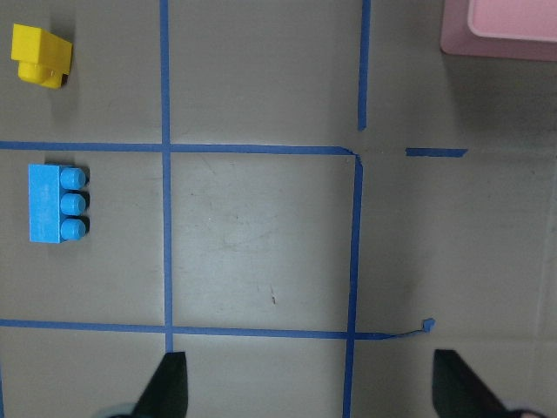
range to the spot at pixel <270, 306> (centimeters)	53.1
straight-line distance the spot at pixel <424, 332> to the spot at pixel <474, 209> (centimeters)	17.2
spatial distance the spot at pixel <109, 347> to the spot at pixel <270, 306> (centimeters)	22.9
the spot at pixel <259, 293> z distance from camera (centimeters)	53.0
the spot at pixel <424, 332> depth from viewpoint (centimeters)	52.8
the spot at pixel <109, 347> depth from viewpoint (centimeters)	54.9
